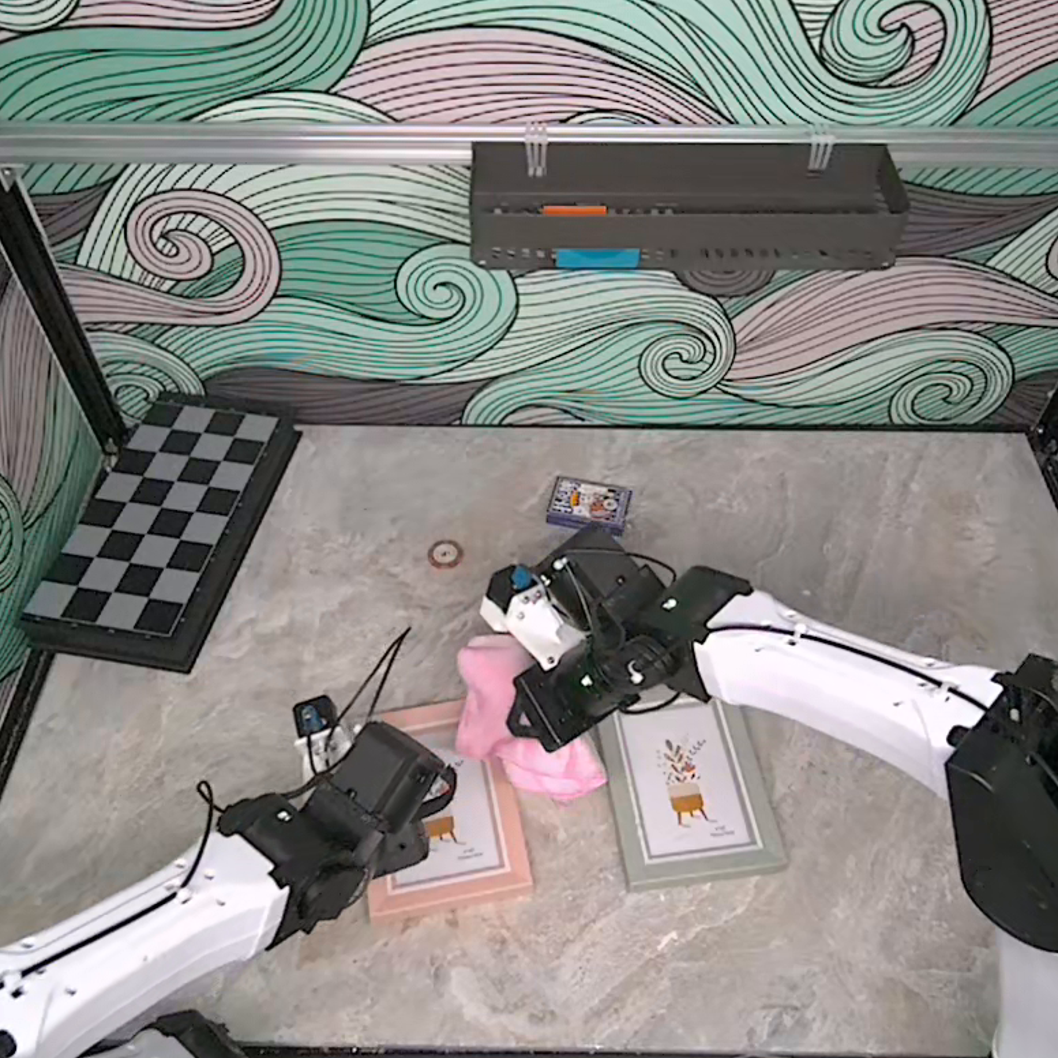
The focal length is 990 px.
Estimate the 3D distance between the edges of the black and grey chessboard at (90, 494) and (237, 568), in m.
0.205
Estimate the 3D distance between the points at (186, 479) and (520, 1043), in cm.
70.5
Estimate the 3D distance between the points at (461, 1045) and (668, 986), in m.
0.176
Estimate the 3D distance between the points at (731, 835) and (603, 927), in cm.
14.3
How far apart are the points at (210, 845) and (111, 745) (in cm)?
44.7
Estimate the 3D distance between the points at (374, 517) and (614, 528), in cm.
28.0
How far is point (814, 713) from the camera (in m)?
0.585
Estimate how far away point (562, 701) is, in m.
0.781
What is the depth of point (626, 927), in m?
0.855
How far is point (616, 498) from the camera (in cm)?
114.4
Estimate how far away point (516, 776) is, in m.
0.855
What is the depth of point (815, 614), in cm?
106.8
